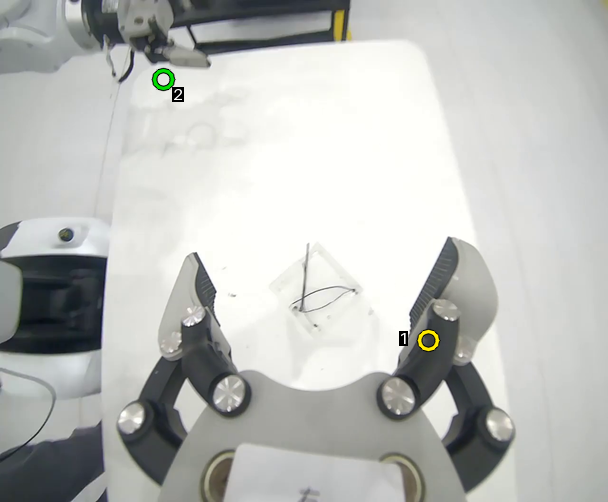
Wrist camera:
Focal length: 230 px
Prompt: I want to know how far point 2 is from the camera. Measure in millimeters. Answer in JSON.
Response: {"estimate_mm": 442}

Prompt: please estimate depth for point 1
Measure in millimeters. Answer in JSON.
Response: {"estimate_mm": 72}

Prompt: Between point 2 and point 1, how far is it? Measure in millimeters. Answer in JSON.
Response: {"estimate_mm": 620}

